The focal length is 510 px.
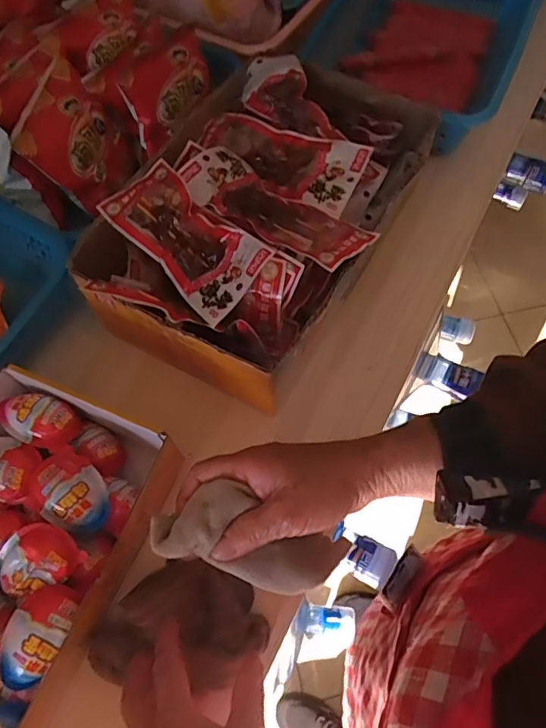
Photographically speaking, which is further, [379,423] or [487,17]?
[487,17]

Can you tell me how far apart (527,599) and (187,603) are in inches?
11.56

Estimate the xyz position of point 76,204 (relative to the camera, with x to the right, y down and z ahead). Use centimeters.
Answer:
(-23.0, -18.7, 60.2)

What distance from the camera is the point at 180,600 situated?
1.406ft

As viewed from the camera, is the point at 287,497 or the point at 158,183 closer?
the point at 287,497

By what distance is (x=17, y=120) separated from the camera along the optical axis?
0.542 meters

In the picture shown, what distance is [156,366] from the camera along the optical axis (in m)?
0.551

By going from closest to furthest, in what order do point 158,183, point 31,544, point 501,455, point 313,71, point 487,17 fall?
point 501,455
point 31,544
point 158,183
point 313,71
point 487,17

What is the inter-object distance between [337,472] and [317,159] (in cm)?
33.8

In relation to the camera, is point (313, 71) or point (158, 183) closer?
point (158, 183)

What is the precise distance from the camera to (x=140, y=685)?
375 mm

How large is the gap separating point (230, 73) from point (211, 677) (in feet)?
2.168

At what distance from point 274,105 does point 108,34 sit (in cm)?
22.7

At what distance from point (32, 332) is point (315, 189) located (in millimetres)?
320

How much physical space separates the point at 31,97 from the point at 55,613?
0.506 m

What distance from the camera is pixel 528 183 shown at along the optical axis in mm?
981

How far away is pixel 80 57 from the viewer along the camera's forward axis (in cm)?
60.7

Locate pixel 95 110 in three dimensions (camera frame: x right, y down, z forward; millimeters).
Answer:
(-199, -284, 576)

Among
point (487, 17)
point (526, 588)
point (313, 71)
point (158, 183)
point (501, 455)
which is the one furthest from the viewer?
point (487, 17)

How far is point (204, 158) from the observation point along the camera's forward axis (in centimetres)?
51.6

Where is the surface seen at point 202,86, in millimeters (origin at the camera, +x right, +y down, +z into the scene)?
(-81, -319, 591)

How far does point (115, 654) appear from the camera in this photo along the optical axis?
1.343ft

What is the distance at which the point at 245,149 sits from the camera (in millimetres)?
567
